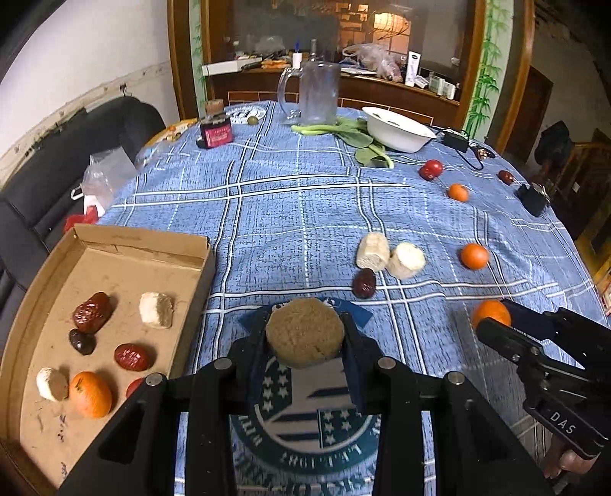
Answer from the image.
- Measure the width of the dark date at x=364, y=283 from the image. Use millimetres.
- ~20 mm
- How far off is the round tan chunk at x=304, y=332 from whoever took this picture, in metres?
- ~0.09 m
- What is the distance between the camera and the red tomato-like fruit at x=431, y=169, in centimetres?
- ~33 cm
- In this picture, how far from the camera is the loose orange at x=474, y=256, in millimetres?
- ~205 mm
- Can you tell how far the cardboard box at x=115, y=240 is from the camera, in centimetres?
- ~19 cm
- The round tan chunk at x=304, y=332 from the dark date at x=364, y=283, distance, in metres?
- ~0.10 m
